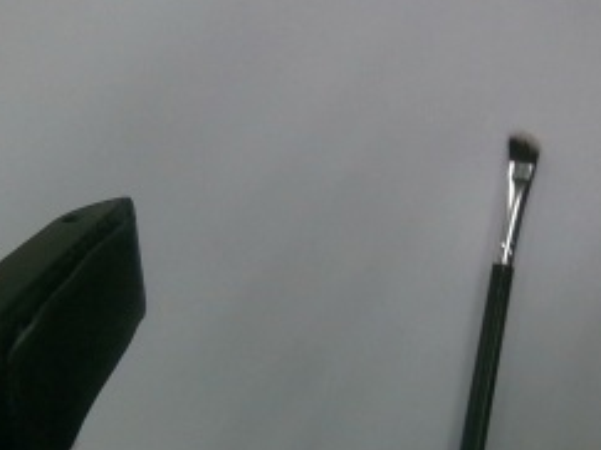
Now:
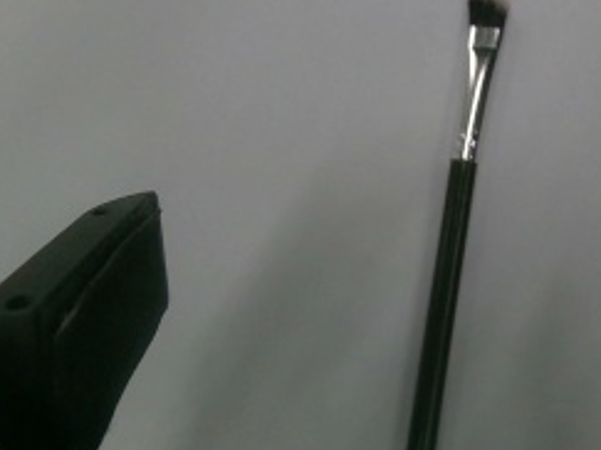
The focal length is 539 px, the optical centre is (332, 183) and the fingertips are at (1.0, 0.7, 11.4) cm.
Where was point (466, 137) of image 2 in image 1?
[505, 246]
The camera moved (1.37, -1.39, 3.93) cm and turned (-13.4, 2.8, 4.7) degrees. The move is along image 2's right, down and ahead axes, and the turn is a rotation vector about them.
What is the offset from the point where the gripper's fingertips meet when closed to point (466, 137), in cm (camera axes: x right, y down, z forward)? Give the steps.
Match in image 1: (505, 246)
Lens distortion: small
With the camera's turn undone = (505, 246) rotated by (13.4, -2.8, -4.7) degrees = (476, 106)
Shift in y = 106 − 137 = -31 px
Pixels from centre = 106 − 183 = -77 px
Depth = (focal length × move down − pixels from centre × move ahead) ÷ shift = (539 × (-1.39) − (-77) × 3.93) ÷ (-31) = (-749.21 − (-302.61)) ÷ (-31) = -446.6 ÷ (-31) = 14.4 cm
Right of the camera = (x − centre x) × depth ÷ focal length = (466 − 332) × 14.4 ÷ 539 = 3.6 cm
Down from the camera = (y − centre y) × depth ÷ focal length = (137 − 183) × 14.4 ÷ 539 = -1.2 cm
Offset = (right, down, depth) − fingertips = (3.6, -1.2, 14.4) − (1.0, 0.7, 11.4) = (2.6, -1.9, 3.0) cm
Between the fingers? no
